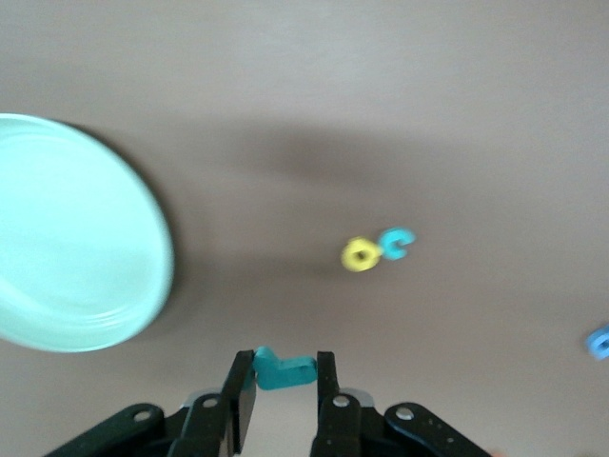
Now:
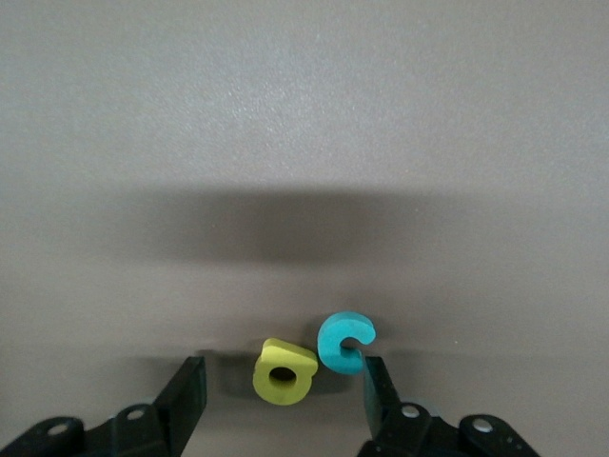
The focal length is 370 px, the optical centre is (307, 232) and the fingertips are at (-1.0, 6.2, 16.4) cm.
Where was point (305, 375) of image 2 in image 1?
[375, 255]
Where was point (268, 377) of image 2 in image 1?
[351, 257]
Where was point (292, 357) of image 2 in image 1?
[367, 246]
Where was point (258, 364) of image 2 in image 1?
[344, 249]
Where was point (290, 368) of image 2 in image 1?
[365, 252]
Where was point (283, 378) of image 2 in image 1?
[359, 257]
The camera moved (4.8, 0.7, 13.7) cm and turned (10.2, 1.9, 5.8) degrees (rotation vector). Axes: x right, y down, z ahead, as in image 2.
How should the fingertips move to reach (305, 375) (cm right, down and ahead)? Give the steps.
Same point in image 1: (375, 255)
Lens distortion: small
Corrected for the turn = (375, 255) rotated by (-10.2, -1.9, -5.8) degrees = (369, 316)
Disparity in x = 369 - 305 = 64 px
Pixels from centre = 369 - 307 = 62 px
Depth = (focal length * move right - pixels from centre * move ahead) / disparity = (370 * 4.8 - 62 * 13.7) / 64 = (1776 - 849.4) / 64 = 926.6 / 64 = 14.5 cm
Right of the camera = (x - centre x) * depth / focal length = (305 - 307) * 14.5 / 370 = -0.1 cm
Down from the camera = (y - centre y) * depth / focal length = (375 - 232) * 14.5 / 370 = 5.6 cm
From the fingertips = (right, down, depth) - fingertips = (-0.1, 5.6, 14.5) - (-1.0, 6.2, 16.4) = (0.9, -0.6, -1.9) cm
Between the fingers? yes
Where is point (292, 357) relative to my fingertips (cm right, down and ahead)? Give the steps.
Same point in image 1: (367, 246)
Lens distortion: small
Corrected for the turn = (367, 246) rotated by (-10.2, -1.9, -5.8) degrees = (360, 307)
Disparity in x = 360 - 292 = 68 px
Pixels from centre = 360 - 307 = 53 px
Depth = (focal length * move right - pixels from centre * move ahead) / disparity = (370 * 4.8 - 53 * 13.7) / 68 = (1776 - 726.1) / 68 = 1049.9 / 68 = 15.4 cm
Right of the camera = (x - centre x) * depth / focal length = (292 - 307) * 15.4 / 370 = -0.6 cm
Down from the camera = (y - centre y) * depth / focal length = (357 - 232) * 15.4 / 370 = 5.2 cm
From the fingertips = (right, down, depth) - fingertips = (-0.6, 5.2, 15.4) - (-1.0, 6.2, 16.4) = (0.4, -1.0, -1.0) cm
Between the fingers? maybe
